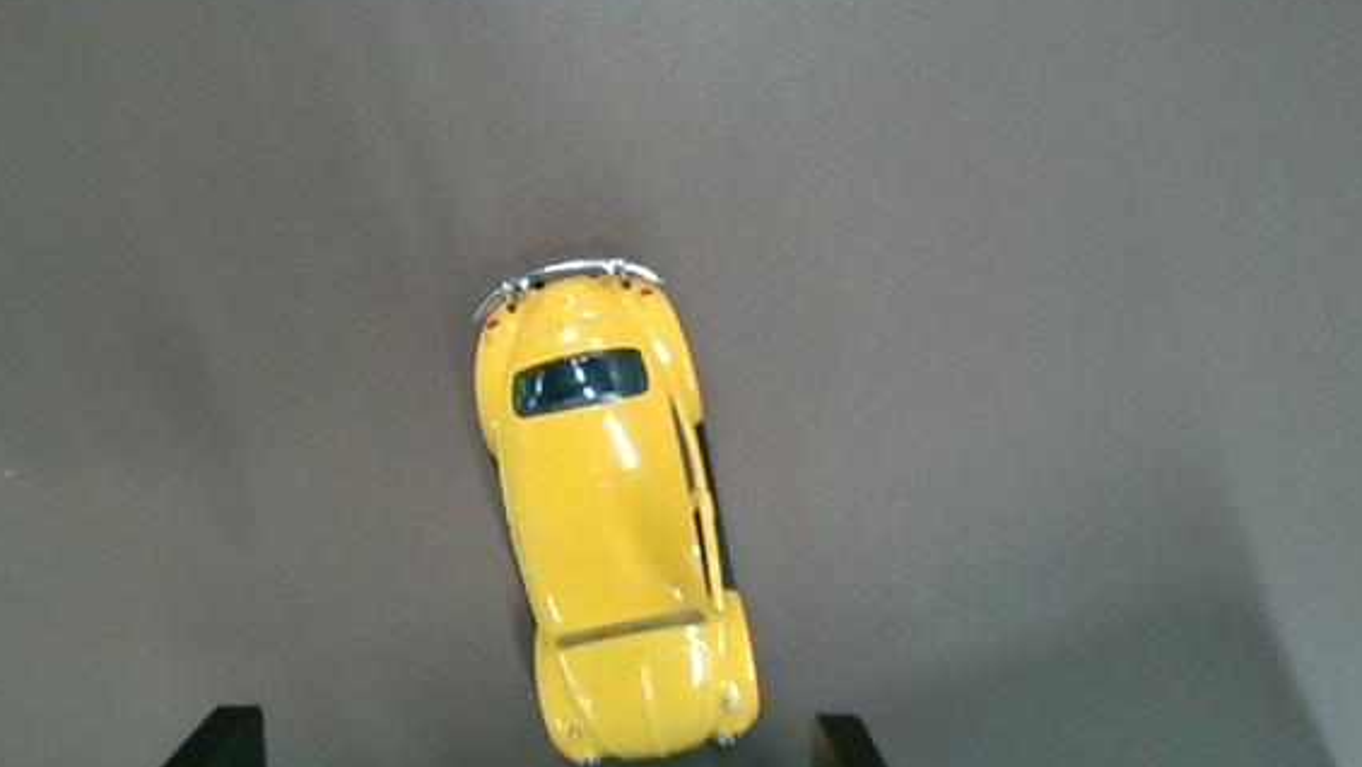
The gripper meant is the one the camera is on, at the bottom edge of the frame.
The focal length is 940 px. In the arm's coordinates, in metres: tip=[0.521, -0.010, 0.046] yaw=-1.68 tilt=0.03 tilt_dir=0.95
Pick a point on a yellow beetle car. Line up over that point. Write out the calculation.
Yellow beetle car: pixel (584, 365)
Spot straight below the gripper: (559, 666)
Offset right in the image ≈ 0.006 m
Offset up in the image ≈ 0.063 m
Image right, in the arm's axes = (cos(yaw), sin(yaw)) = (cos(-1.68), sin(-1.68)) = (-0.109, -0.994)
Image up, in the arm's axes = (-sin(yaw), cos(yaw)) = (0.994, -0.109)
Move = offset right × image right + offset up × image up = 0.006 × (-0.109, -0.994) + 0.063 × (0.994, -0.109) = (0.062, -0.013) m
Target = tip + move = (0.521, -0.010) + (0.062, -0.013) = (0.583, -0.023) m
Distance to move = √(0.062² + (-0.013)²) = 0.063 m
Already lined up (within 0.02 m)? 0.063 ≥ 0.02, so no
